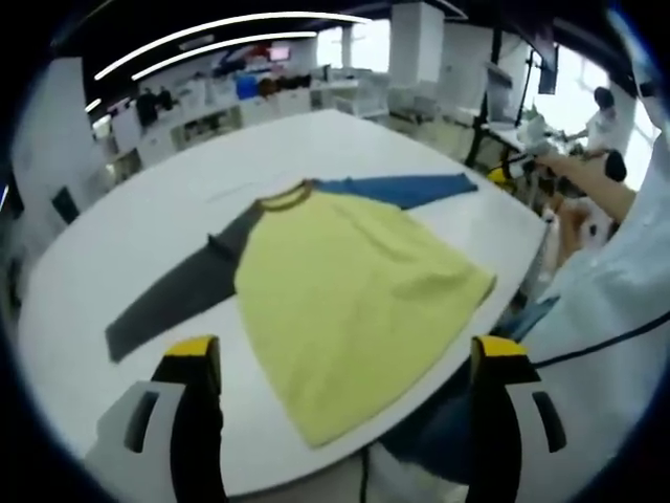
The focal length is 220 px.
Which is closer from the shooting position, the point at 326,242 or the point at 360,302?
the point at 360,302

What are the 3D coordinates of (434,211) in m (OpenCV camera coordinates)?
(0.195, -0.073, 0.443)

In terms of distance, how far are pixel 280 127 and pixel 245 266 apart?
2.568ft

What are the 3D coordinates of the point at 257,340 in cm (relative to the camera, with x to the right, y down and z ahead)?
(-11.2, 12.3, 25.4)

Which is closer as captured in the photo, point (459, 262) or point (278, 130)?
point (459, 262)

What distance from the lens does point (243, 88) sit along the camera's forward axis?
1.744 metres

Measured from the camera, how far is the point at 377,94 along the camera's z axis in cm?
197.9

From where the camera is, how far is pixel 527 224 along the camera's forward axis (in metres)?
0.426

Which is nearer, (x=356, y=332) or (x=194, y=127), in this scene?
(x=356, y=332)

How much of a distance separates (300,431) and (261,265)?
0.818 feet

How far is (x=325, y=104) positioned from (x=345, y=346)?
3841 millimetres

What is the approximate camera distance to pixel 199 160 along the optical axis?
669mm

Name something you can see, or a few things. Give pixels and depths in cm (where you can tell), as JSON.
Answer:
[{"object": "grey sleeve", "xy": [178, 292], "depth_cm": 29.3}, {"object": "shirt", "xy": [345, 283], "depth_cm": 31.8}, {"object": "blue sleeve", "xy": [403, 189], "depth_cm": 49.6}, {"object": "table", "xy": [126, 225]}]

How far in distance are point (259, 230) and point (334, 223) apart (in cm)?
14.2

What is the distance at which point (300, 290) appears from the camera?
12.13 inches

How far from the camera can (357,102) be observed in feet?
6.217

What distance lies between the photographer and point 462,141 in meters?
2.985

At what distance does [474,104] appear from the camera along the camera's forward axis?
3107mm
